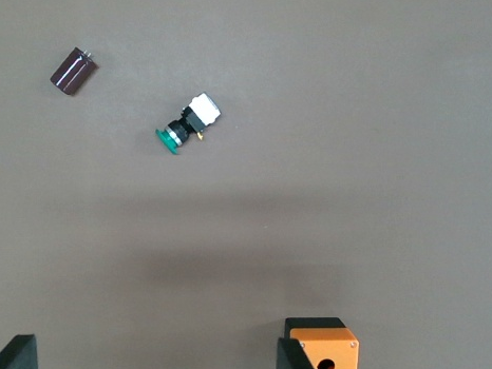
Which side of the image would the orange box seen at 324,355 move toward on its way to the green-capped button, the left or the right?
Answer: left
Moving the green-capped button toward the dark block seen at 73,70: is that a move to the left or to the right in this view?
Answer: left
With the gripper camera view in mind, would the dark block seen at 73,70 be wider than 0.75 in? (yes/no)
Answer: yes
In the image, to move the green-capped button to the orange box seen at 324,355, is the direction down or up?
Answer: down
